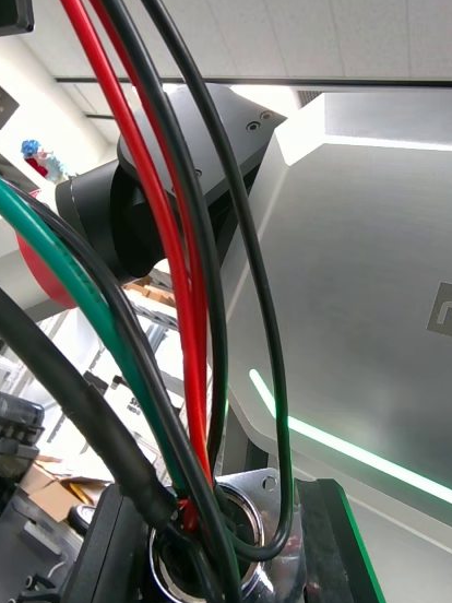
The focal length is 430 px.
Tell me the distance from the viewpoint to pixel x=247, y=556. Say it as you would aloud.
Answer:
eighty-three millimetres
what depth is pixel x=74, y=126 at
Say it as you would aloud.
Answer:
three thousand three hundred ninety-nine millimetres
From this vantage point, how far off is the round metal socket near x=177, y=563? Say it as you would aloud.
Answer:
eighty-three millimetres
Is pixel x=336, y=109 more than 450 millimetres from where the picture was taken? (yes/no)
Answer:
no
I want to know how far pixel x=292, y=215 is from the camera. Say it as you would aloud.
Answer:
one hundred seventy-four millimetres
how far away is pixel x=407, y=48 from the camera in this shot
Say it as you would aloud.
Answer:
one thousand nine hundred ninety-two millimetres
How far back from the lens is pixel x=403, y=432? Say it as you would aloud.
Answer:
one hundred forty-one millimetres
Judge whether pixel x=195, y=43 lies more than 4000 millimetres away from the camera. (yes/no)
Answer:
no
